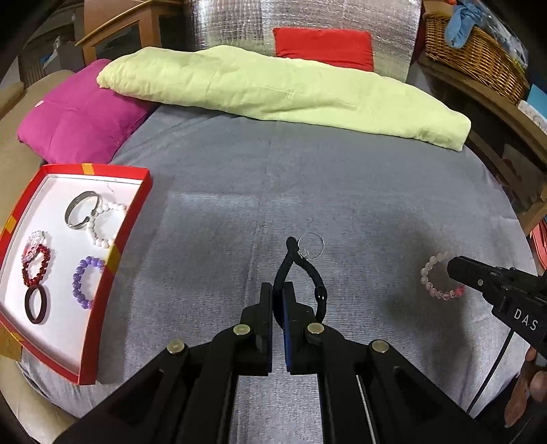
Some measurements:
Query: In this photo, does the lime green folded blanket at (x=280, y=89) lie less than 44 cm from the point the shot was taken from? Yes or no?
Result: Yes
Query: Give the depth of the grey bedspread at (x=359, y=191) relative to the camera. Tell me briefly.
Result: The grey bedspread at (x=359, y=191) sits about 24.7 cm away.
Query: What's the distance from my viewpoint to the spot at pixel (x=336, y=120)? Tell me briefly.
Result: 35.1 cm, roughly.
Query: Range to the red box at (x=131, y=222)? Tell me briefly.
Result: It's about 20.6 cm away.
Query: Is the spot at pixel (x=368, y=241) less than 10 cm out from the lens? Yes or no?
Result: No
